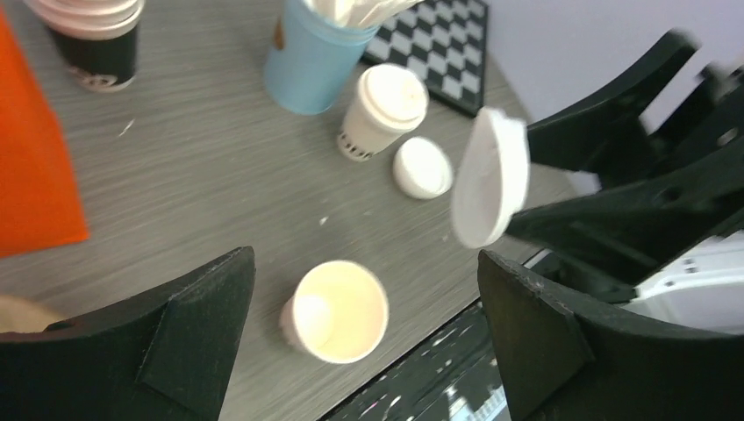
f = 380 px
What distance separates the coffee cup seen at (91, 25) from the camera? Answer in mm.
It's roughly 323 millimetres from the lens.

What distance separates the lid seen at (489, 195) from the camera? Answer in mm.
It's roughly 212 millimetres from the lens.

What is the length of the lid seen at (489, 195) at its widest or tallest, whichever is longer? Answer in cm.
around 7.8 centimetres

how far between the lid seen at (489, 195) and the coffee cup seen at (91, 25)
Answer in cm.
They're about 36.0 centimetres apart.

